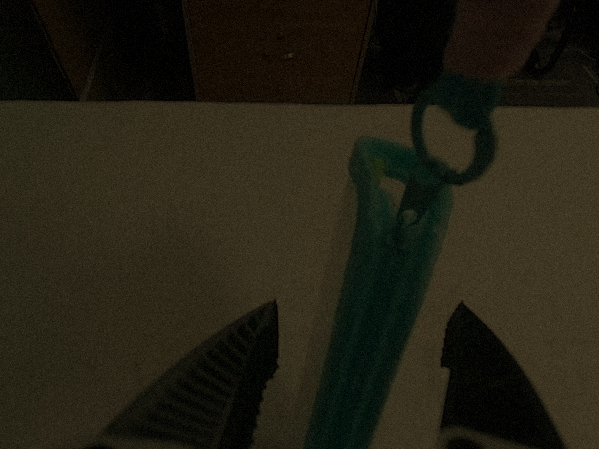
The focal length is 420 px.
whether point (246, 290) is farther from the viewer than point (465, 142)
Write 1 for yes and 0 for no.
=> 0
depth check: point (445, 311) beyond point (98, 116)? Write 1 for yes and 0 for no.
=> 0
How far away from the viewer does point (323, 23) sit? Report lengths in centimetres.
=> Approximately 104.9 cm
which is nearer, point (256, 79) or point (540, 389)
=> Point (540, 389)
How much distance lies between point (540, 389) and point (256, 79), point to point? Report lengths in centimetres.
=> Approximately 101.7 cm
